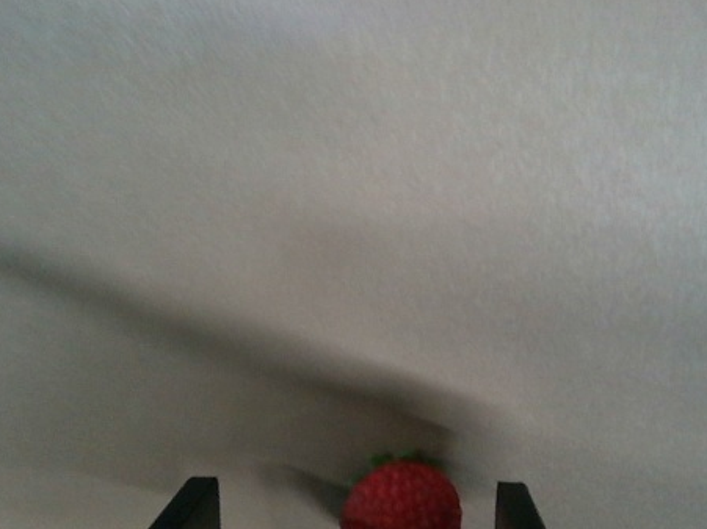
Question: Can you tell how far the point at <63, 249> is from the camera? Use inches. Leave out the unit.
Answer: 6.1

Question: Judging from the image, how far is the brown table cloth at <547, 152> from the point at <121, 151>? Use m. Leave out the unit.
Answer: 0.101

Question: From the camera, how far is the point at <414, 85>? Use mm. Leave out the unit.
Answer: 142

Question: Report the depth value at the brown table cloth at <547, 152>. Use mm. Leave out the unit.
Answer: 143

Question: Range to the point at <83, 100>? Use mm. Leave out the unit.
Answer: 146

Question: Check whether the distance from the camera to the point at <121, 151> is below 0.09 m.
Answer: No.

